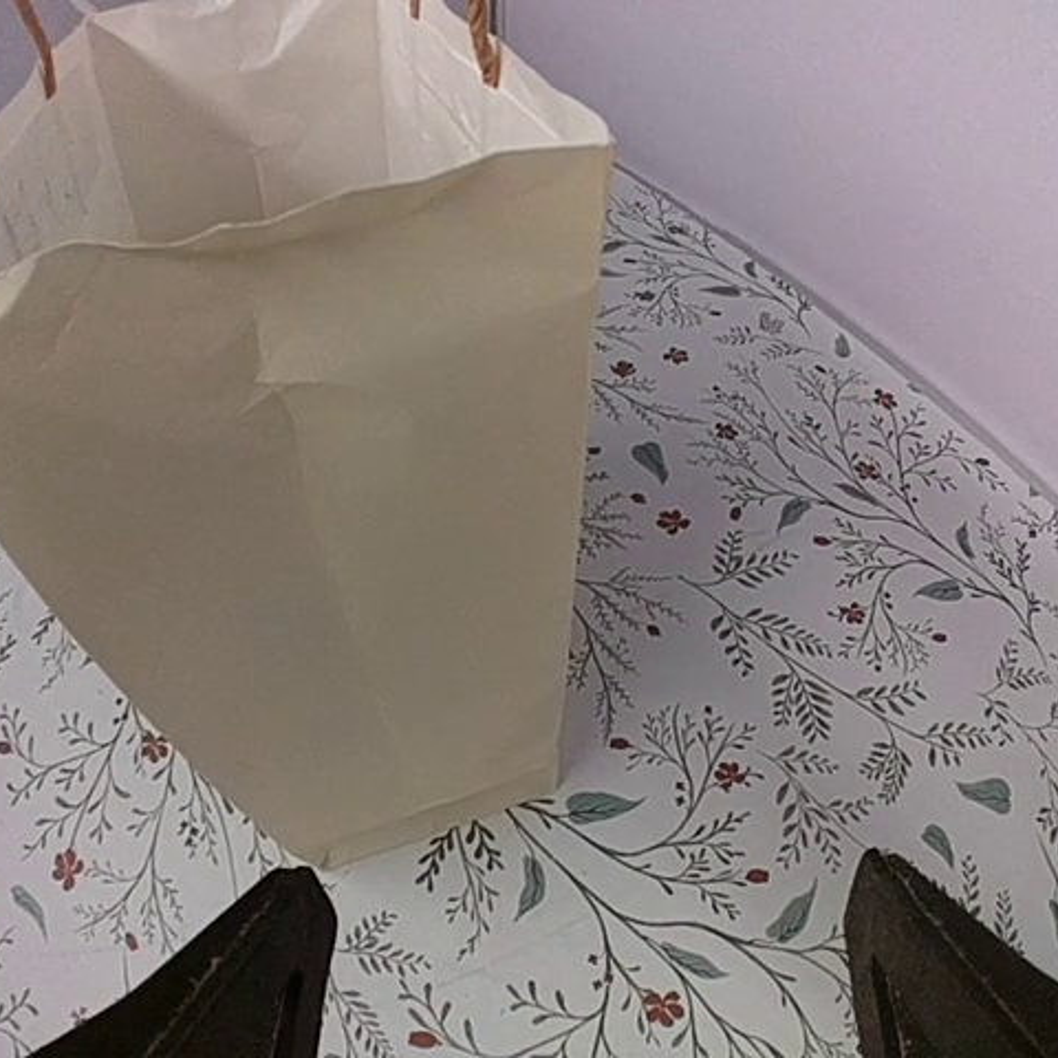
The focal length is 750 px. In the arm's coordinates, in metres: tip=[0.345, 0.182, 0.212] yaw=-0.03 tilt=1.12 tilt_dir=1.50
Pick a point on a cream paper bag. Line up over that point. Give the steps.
Cream paper bag: at (245, 362)
Going straight down, the gripper lands at: (547, 992)
Offset right in the image ≈ -0.052 m
Offset up in the image ≈ 0.067 m
Image right, in the arm's axes = (cos(yaw), sin(yaw)) = (cos(-0.03), sin(-0.03)) = (1.000, -0.030)
Image up, in the arm's axes = (-sin(yaw), cos(yaw)) = (0.030, 1.000)
Move = offset right × image right + offset up × image up = -0.052 × (1.000, -0.030) + 0.067 × (0.030, 1.000) = (-0.050, 0.069) m
Goal = tip + move = (0.345, 0.182) + (-0.050, 0.069) = (0.295, 0.251) m
Distance to move = √((-0.050)² + 0.069²) = 0.085 m
Already lined up (within 0.02 m)? 0.085 ≥ 0.02, so no
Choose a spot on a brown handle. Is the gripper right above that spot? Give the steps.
Brown handle: at (490, 54)
Going straight down, the gripper lands at: (547, 992)
Offset right in the image ≈ -0.020 m
Offset up in the image ≈ 0.142 m
Image right, in the arm's axes = (cos(yaw), sin(yaw)) = (cos(-0.03), sin(-0.03)) = (1.000, -0.030)
Image up, in the arm's axes = (-sin(yaw), cos(yaw)) = (0.030, 1.000)
Move = offset right × image right + offset up × image up = -0.020 × (1.000, -0.030) + 0.142 × (0.030, 1.000) = (-0.016, 0.143) m
Goal = tip + move = (0.345, 0.182) + (-0.016, 0.143) = (0.329, 0.325) m
Distance to move = √((-0.016)² + 0.143²) = 0.144 m
Lined up (within 0.02 m)? 0.144 ≥ 0.02, so no
